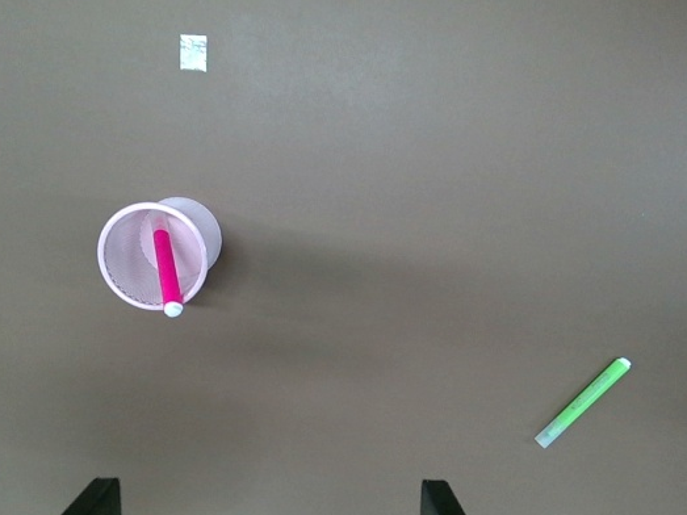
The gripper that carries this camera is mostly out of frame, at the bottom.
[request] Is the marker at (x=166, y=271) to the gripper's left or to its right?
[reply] left
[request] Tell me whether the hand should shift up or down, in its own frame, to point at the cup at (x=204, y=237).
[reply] up
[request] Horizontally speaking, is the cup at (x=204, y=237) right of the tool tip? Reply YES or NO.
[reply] NO
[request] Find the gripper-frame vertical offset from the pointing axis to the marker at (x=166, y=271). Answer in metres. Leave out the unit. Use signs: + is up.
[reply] 0.06
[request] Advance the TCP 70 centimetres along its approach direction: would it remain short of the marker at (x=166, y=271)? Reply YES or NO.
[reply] NO
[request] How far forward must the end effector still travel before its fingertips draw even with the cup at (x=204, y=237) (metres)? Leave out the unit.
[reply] 0.29
